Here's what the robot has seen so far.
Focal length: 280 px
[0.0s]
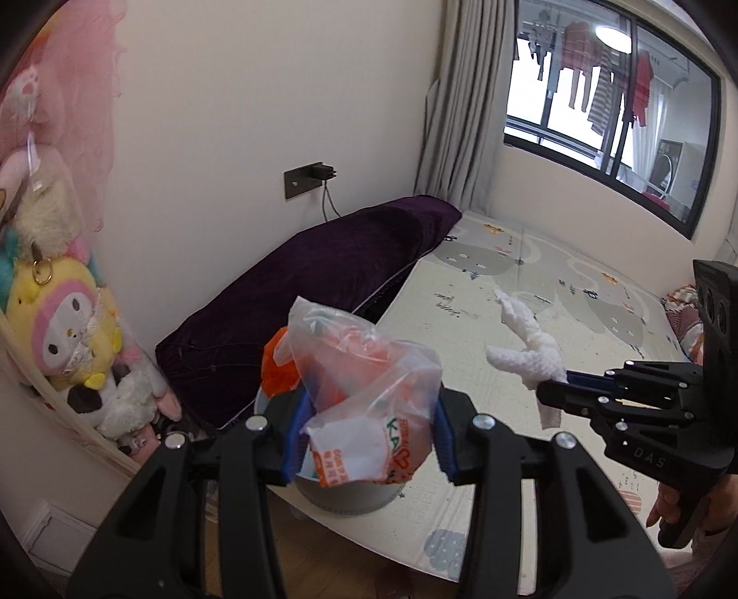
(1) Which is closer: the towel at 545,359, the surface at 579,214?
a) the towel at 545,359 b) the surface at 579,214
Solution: a
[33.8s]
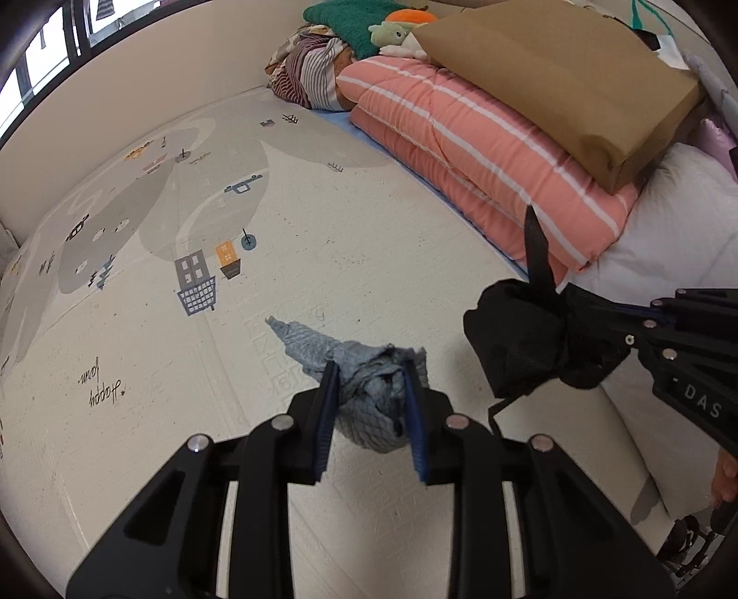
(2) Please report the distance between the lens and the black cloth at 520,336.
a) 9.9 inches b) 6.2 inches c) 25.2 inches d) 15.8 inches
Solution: b
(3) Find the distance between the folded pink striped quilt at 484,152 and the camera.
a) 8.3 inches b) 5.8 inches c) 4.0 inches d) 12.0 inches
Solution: d
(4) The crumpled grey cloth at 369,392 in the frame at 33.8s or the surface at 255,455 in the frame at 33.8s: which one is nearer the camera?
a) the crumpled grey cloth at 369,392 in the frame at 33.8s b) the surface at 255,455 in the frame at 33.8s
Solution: b
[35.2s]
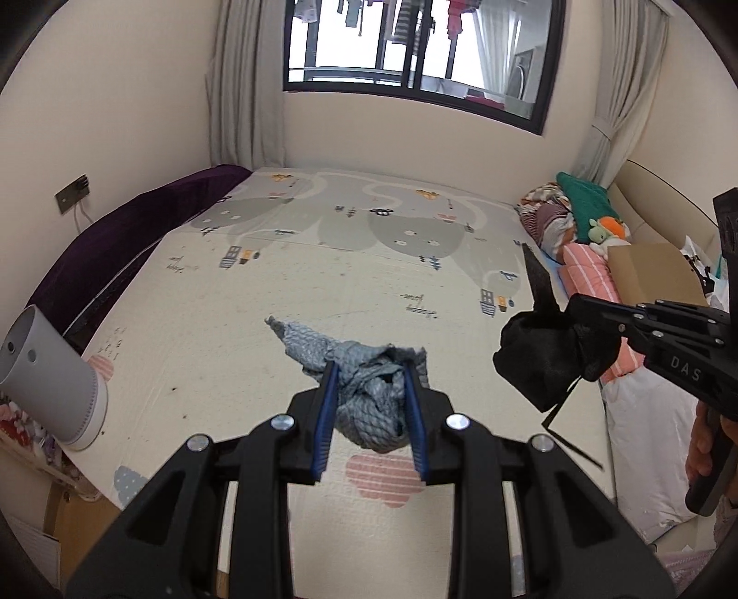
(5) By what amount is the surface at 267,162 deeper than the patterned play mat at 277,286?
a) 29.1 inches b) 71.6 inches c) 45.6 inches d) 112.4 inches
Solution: a
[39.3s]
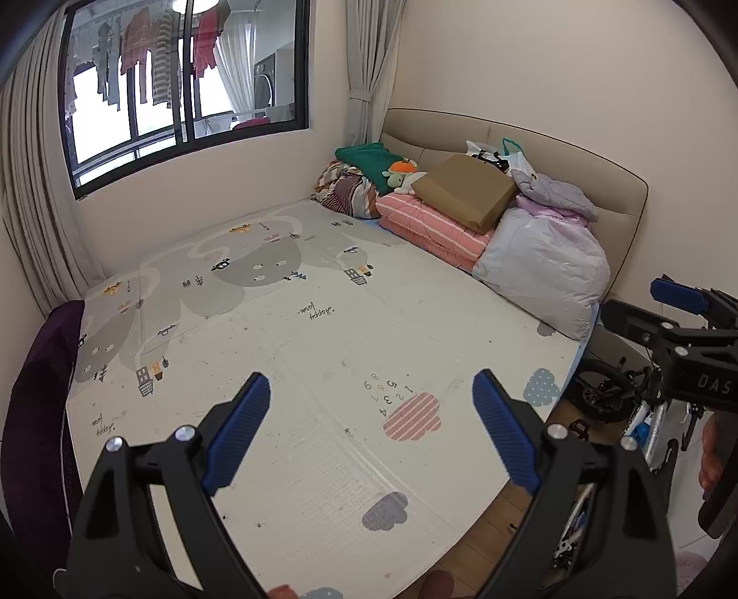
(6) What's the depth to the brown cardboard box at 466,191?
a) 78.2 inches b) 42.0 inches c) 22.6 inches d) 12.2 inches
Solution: b
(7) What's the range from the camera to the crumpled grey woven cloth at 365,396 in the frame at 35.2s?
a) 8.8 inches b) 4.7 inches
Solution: b
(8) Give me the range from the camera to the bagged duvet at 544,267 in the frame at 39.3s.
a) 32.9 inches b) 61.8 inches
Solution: a
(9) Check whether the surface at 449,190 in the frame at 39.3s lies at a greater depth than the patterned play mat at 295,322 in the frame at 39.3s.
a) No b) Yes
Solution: b
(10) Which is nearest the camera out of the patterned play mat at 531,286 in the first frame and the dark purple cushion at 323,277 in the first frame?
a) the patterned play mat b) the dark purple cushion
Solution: b
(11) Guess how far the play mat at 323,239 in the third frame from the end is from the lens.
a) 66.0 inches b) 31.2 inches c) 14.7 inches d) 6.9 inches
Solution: c
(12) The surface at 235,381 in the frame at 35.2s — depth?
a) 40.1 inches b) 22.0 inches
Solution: b
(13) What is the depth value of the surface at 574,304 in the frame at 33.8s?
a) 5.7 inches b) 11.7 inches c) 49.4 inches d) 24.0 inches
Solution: a
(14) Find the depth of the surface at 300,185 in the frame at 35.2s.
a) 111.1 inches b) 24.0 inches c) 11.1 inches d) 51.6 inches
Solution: d
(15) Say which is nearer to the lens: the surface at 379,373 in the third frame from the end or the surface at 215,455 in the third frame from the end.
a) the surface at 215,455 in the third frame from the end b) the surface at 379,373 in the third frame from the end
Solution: a
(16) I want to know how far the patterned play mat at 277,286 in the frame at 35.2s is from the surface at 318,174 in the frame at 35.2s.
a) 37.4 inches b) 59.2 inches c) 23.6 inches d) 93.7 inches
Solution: a
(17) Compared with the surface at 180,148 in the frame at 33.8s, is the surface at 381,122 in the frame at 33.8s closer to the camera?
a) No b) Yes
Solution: b
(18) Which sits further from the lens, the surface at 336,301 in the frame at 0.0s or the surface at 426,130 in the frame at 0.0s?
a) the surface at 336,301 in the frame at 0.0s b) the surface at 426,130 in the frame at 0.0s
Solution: b
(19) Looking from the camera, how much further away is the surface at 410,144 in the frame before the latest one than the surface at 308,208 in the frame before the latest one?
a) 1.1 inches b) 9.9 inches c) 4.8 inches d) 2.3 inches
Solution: b
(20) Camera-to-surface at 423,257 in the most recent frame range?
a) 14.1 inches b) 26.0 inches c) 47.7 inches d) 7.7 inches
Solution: c
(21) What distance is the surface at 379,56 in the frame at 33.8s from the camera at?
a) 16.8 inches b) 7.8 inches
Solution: a
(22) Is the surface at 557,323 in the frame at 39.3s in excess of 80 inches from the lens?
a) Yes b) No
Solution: b
